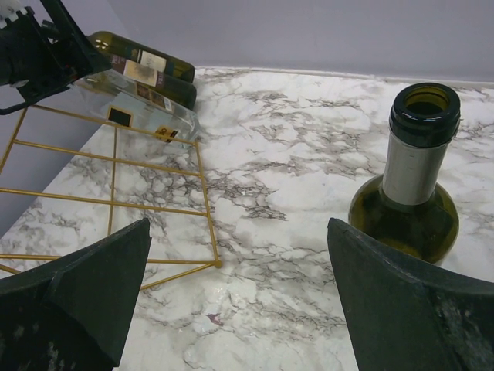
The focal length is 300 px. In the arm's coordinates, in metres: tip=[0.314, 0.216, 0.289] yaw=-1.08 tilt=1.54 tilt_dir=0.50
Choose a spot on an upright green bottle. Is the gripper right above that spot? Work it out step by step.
Upright green bottle: at (412, 193)
Where the gripper would land: (310, 340)
Gap right in the picture ~ 0.093 m
Gap up in the picture ~ 0.027 m
Picture right, in the arm's axes = (cos(yaw), sin(yaw)) = (cos(-1.08), sin(-1.08)) = (0.471, -0.882)
Picture up, in the arm's axes = (-sin(yaw), cos(yaw)) = (0.882, 0.471)
Move = gap right * picture right + gap up * picture up = 0.093 * (0.471, -0.882) + 0.027 * (0.882, 0.471) = (0.068, -0.069) m
Target = tip + move = (0.314, 0.216) + (0.068, -0.069) = (0.382, 0.147) m
Length of the move = sqrt(0.068**2 + (-0.069)**2) = 0.097 m
Lined up (within 0.02 m)? 0.097 >= 0.02, so no
